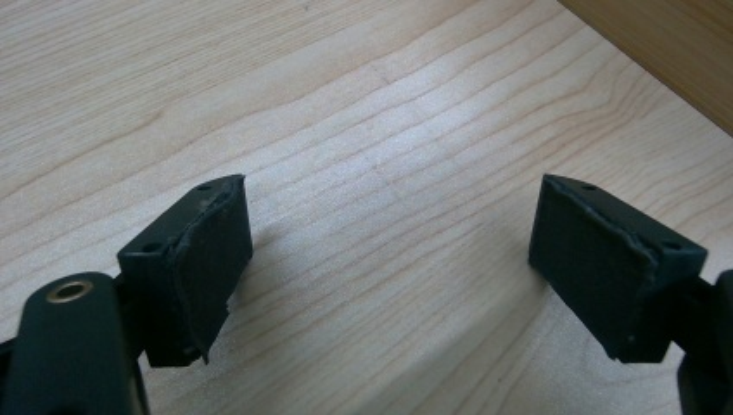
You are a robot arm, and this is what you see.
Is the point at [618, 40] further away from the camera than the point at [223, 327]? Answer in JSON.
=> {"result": true}
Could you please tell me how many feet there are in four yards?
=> There are 12 feet in four yards.
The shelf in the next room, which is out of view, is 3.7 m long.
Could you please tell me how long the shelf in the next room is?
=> 3.7 m
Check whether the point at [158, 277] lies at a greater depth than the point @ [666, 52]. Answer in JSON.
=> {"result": false}
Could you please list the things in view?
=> Two dark gripper fingers, a pale wood-grain surface, and a browner wooden area in a corner
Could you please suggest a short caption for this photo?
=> Open gripper above a wood-grain surface
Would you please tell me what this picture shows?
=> Two dark gripper fingers are held apart over a pale wood-grain surface, with nothing between them and a browner wooden area at the top right.
